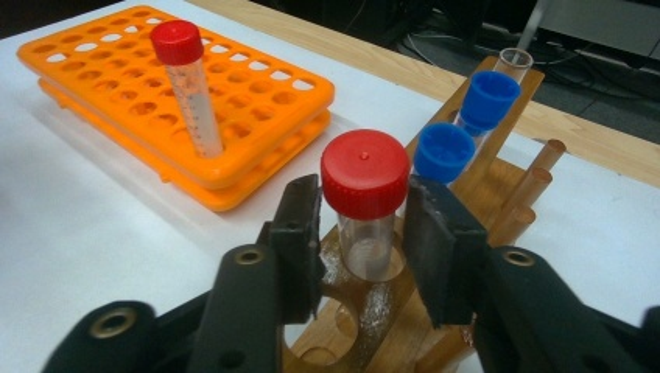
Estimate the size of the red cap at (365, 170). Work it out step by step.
True size ≈ 1.9 cm
Opposite edges: (365, 129), (365, 219)
Size in the image = 219 - 129 = 90 px
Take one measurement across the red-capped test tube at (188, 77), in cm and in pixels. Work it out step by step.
True size ≈ 7.2 cm
Opposite edges: (170, 22), (215, 156)
Size in the image = √((215 - 170)² + (156 - 22)²) = 141 px
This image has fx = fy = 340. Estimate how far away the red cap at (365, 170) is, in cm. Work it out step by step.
Depth = focal length · true size / size in the image = 340 · 1.9 / 90 = 7.2 cm
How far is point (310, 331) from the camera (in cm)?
16.5
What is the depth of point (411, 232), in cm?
8.8
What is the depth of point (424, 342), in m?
0.163
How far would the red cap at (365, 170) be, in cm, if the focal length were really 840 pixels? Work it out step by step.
Depth = focal length · true size / size in the image = 840 · 1.9 / 90 = 17.7 cm
